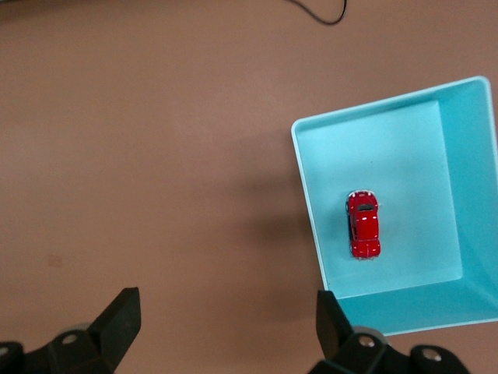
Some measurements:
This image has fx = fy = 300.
Measured from the fingertips, the red beetle toy seen at (362, 224) is 347 millimeters away.
